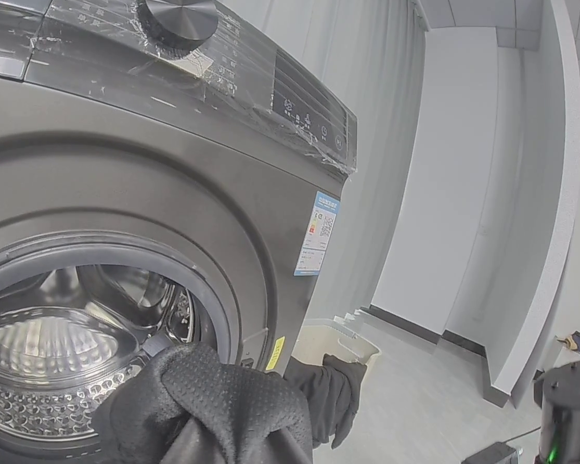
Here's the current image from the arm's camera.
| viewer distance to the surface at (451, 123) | 2.26 meters |
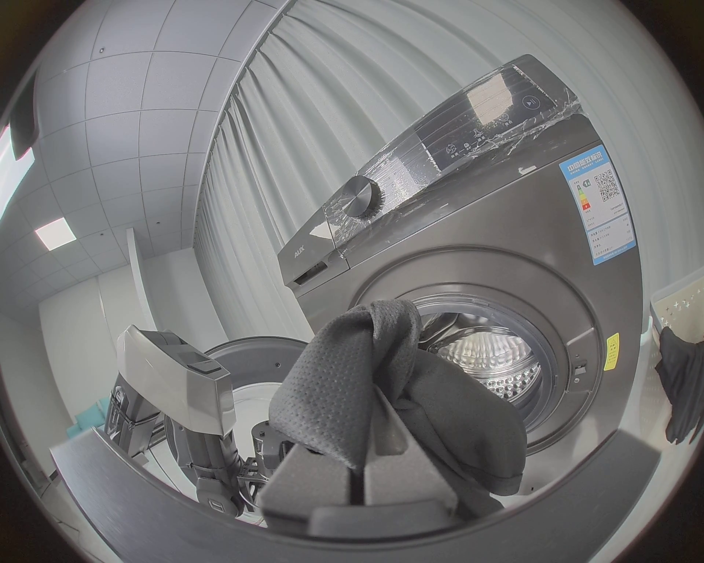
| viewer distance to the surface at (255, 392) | 0.30 meters |
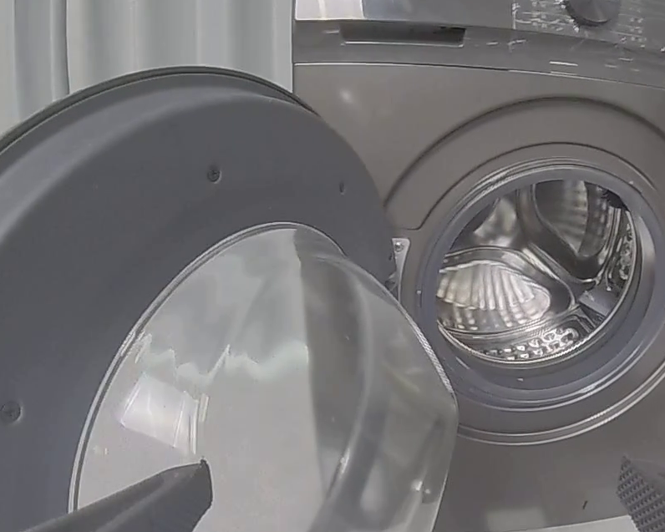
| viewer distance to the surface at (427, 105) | 0.41 meters |
